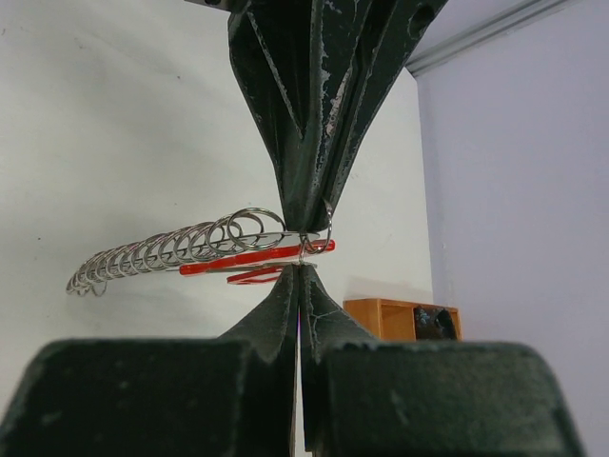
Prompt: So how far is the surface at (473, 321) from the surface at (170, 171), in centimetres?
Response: Around 54cm.

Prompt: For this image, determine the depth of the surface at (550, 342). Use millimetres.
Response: The surface at (550, 342) sits about 535mm away.

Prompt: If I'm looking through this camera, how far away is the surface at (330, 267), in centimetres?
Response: About 44cm from the camera.

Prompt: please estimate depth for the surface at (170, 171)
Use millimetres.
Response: The depth is 299mm.

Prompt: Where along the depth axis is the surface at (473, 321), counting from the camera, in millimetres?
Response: Roughly 612mm.

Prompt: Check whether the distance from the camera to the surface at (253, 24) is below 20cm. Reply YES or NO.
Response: YES.

